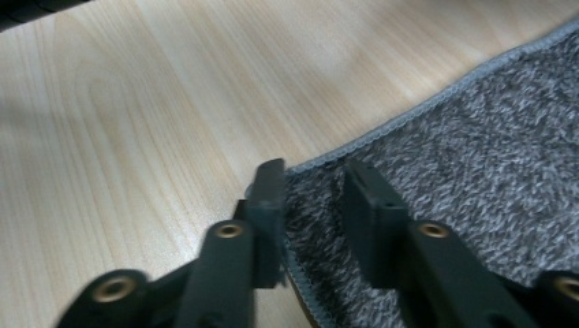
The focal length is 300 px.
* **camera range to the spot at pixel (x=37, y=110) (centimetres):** 13.7
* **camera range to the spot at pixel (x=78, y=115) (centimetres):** 13.5
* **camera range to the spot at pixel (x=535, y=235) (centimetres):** 10.8
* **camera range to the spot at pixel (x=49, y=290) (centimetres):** 10.9
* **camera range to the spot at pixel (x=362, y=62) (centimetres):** 13.9
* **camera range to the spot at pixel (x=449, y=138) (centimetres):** 12.3
